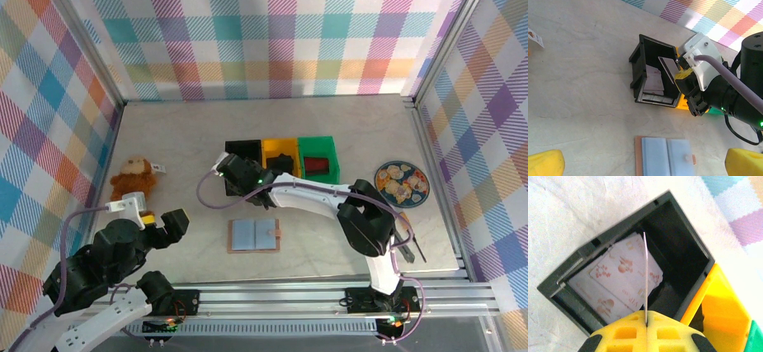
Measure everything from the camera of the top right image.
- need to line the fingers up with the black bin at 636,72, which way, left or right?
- left
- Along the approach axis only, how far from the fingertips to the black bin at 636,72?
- 340 millimetres
